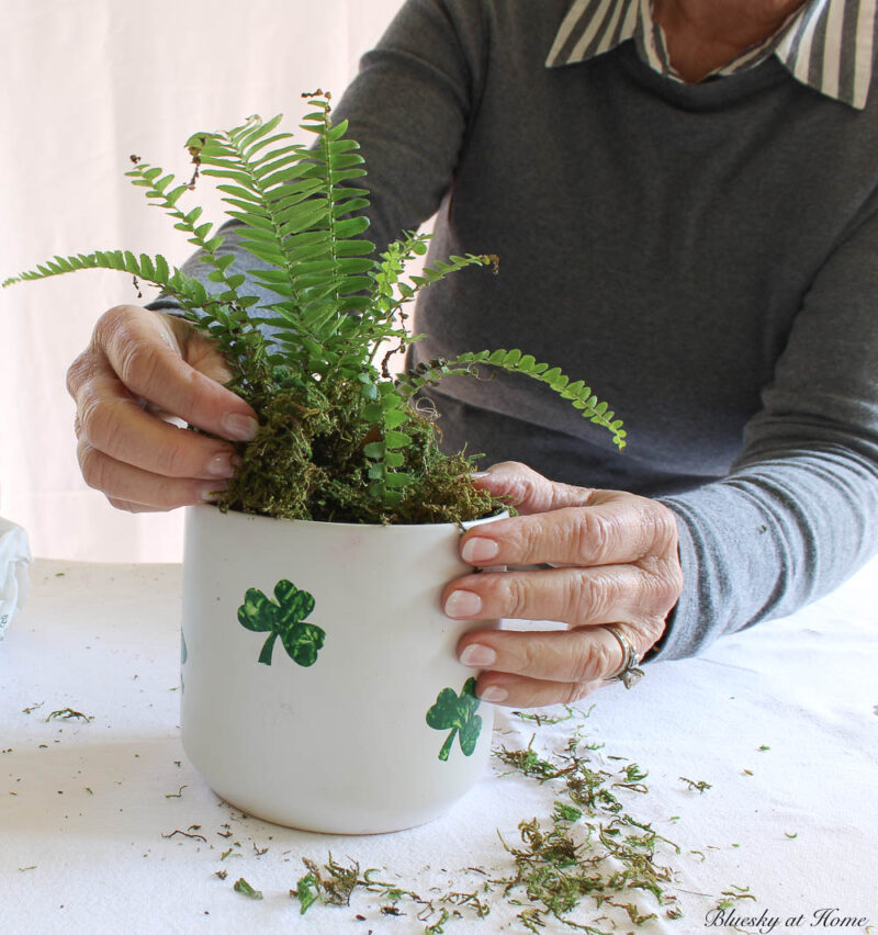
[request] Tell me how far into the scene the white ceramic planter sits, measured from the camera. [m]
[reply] 0.612
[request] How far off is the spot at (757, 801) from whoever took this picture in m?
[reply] 0.696
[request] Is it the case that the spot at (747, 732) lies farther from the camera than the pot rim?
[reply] Yes.
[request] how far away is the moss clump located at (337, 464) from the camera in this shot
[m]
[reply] 0.643
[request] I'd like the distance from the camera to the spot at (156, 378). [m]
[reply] 0.652
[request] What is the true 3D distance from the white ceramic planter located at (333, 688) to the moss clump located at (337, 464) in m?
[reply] 0.107
